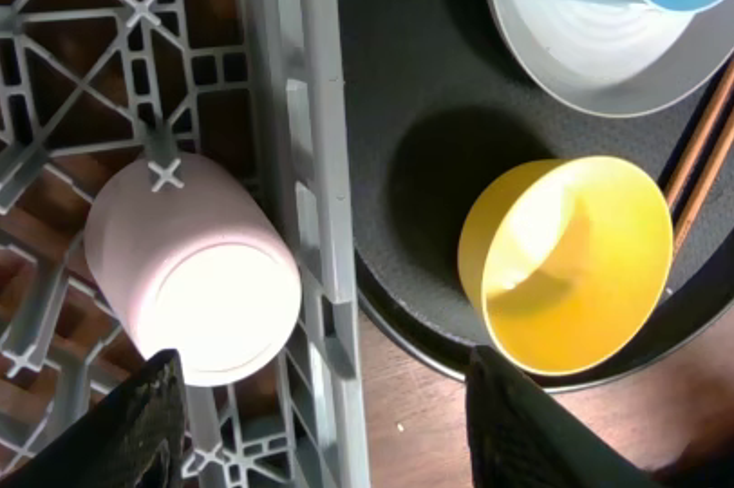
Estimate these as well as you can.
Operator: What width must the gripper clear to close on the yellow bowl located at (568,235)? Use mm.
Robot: Looks like 119 mm.
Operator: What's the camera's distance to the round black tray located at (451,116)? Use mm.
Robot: It's about 315 mm away.
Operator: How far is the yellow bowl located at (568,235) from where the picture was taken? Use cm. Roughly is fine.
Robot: Approximately 35 cm.
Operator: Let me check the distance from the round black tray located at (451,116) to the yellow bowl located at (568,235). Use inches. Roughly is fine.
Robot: It's about 4 in.
